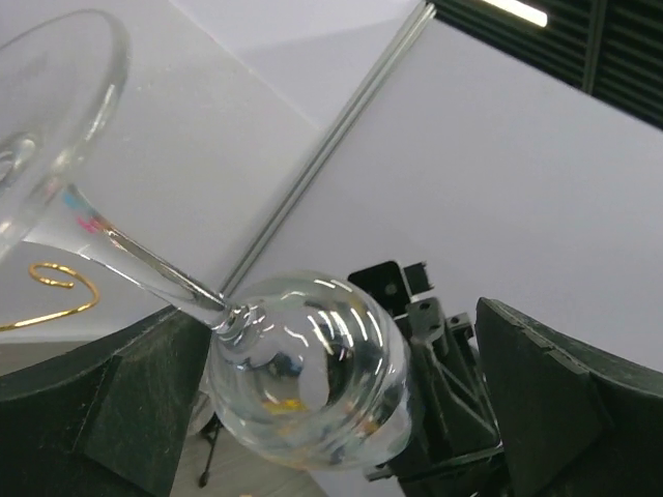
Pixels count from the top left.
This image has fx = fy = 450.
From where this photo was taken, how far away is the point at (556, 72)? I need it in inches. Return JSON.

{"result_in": 123.9}

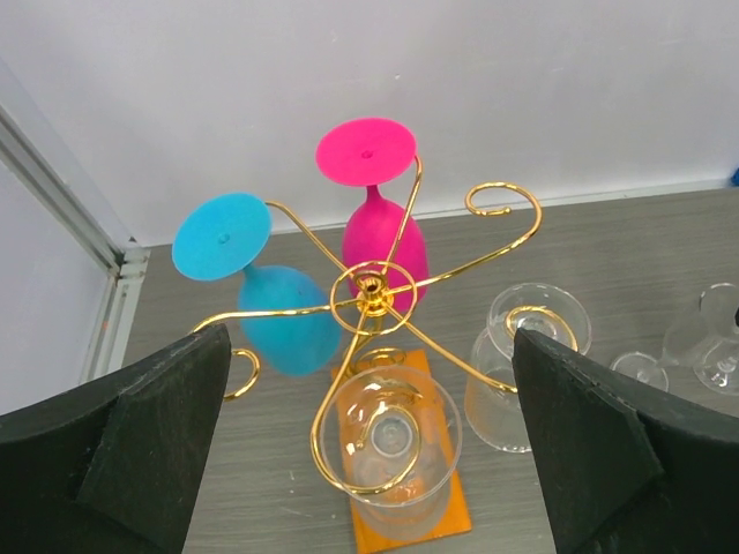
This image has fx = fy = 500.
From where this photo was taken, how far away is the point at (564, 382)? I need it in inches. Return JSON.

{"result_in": 4.3}

